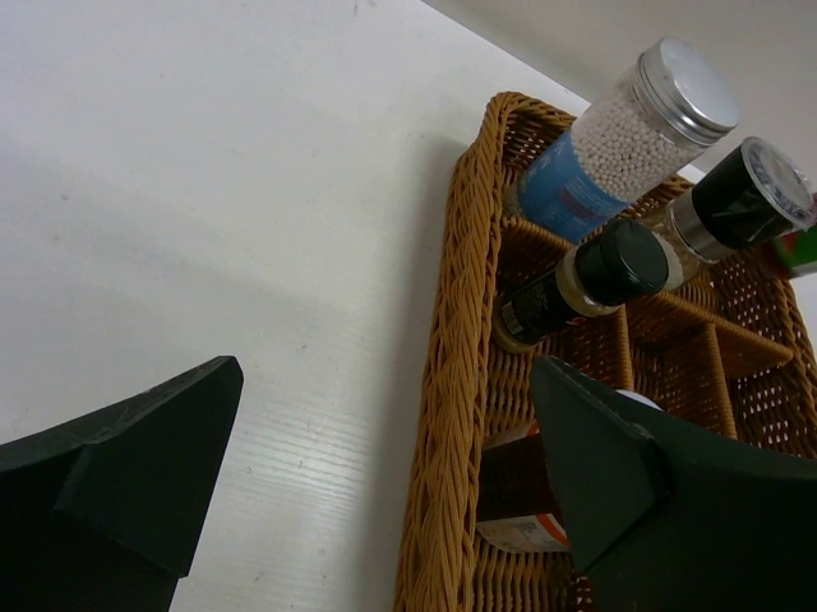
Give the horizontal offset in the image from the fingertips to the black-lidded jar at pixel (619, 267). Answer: right 108 mm
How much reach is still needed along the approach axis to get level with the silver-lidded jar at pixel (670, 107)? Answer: roughly 143 mm
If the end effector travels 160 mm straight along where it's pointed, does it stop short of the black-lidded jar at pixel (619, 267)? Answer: nope
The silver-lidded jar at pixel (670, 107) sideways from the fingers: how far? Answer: right 134 mm
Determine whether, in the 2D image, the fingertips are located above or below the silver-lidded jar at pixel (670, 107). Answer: below
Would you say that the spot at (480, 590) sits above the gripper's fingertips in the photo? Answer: nope
